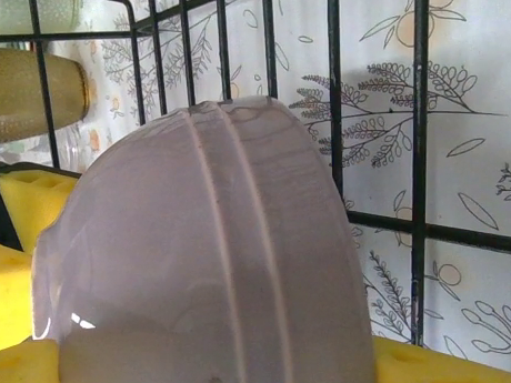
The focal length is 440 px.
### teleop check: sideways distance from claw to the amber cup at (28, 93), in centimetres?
Something like 12.2 centimetres left.

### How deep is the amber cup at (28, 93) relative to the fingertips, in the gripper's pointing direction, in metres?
0.246 metres in the pointing direction.

